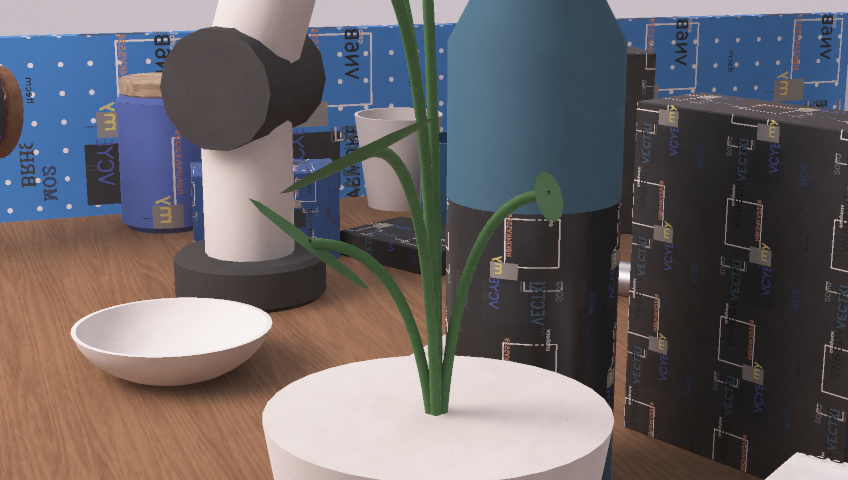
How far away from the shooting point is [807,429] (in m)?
0.70

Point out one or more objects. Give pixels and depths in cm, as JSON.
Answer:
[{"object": "jar", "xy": [152, 160], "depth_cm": 124.4}]

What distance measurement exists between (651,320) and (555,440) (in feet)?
1.01

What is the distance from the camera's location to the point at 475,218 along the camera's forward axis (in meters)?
0.66

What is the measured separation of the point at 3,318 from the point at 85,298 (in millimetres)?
71

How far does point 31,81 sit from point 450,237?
31.70 inches

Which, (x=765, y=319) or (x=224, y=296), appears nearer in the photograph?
(x=765, y=319)

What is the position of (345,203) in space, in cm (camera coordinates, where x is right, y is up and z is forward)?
(-8.0, 3.7, 139.5)

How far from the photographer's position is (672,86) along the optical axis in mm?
1612

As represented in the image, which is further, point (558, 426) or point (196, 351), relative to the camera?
point (196, 351)

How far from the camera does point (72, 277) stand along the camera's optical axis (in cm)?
111.7

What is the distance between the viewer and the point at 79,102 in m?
1.38

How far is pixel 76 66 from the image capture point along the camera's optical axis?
137.1 centimetres

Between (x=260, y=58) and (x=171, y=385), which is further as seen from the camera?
(x=260, y=58)

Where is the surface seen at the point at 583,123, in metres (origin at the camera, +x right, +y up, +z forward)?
(0.075, 0.055, 0.641)

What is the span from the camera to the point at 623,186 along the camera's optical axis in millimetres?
1257

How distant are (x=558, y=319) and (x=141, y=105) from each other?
67.6 cm

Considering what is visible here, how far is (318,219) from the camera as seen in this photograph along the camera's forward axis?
1.17 m
